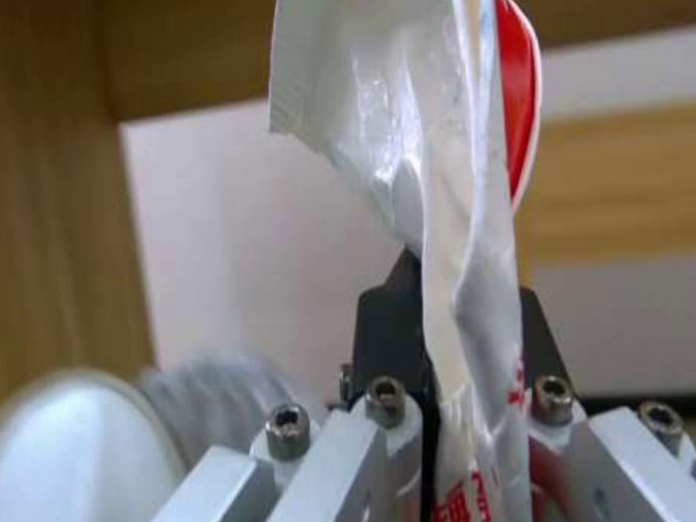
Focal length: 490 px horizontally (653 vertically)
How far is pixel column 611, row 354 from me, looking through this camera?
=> 0.793 meters
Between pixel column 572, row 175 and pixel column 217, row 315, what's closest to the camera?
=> Pixel column 572, row 175
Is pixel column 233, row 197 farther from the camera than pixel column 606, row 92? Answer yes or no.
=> Yes
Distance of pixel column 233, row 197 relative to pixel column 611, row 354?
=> 0.808 meters
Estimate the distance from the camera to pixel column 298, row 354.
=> 1.153 meters
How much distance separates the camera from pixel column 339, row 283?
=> 1.097 meters
